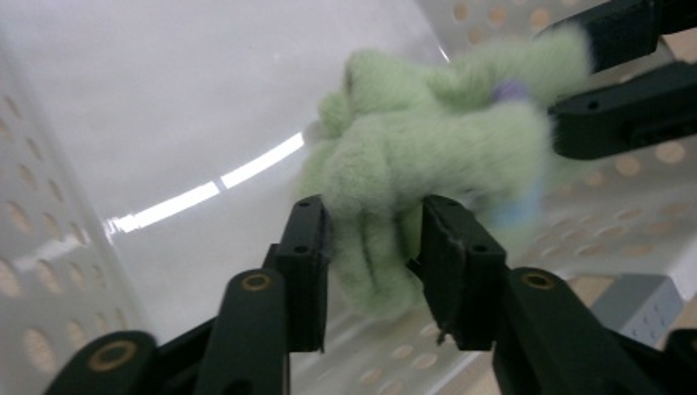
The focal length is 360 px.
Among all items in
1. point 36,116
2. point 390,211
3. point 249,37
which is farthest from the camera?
point 249,37

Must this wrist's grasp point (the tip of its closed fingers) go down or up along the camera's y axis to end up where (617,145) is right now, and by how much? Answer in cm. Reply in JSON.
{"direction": "up", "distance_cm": 2.3}

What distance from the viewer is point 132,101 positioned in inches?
5.69

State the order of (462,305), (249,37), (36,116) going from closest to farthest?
(462,305) → (36,116) → (249,37)

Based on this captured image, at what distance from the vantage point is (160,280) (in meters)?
0.133

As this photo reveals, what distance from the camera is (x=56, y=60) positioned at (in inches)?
5.45

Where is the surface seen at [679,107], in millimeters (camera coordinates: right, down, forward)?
(98, -27, 105)

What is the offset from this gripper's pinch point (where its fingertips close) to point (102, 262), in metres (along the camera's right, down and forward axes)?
(-0.095, 0.015, 0.010)

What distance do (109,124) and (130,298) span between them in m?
0.068

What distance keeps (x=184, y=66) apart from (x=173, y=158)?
4.2 centimetres

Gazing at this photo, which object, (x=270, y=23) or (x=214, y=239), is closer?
(x=214, y=239)

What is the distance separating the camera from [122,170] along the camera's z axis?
0.452 ft

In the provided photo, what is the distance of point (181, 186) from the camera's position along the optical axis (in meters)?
0.143

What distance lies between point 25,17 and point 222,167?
0.306ft

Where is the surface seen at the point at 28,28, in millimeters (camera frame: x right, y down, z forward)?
(-124, -66, 138)

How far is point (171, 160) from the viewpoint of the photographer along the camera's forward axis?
144 millimetres

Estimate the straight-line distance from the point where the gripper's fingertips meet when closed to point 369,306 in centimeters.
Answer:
2.8

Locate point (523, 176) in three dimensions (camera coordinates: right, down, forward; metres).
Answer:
(0.050, -0.006, 0.101)

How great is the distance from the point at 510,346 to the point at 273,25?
0.554ft

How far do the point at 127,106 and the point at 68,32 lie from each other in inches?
1.48

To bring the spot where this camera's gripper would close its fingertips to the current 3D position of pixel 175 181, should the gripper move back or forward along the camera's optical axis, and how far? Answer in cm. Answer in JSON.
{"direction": "forward", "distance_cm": 2.9}

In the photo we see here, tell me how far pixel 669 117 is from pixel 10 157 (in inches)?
7.67

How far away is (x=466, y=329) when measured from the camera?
0.075 m

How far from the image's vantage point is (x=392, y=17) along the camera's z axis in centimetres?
19.8

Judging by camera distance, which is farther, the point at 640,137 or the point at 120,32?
the point at 120,32

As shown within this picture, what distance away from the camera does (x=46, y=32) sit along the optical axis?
0.140 metres

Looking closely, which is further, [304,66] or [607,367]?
[304,66]
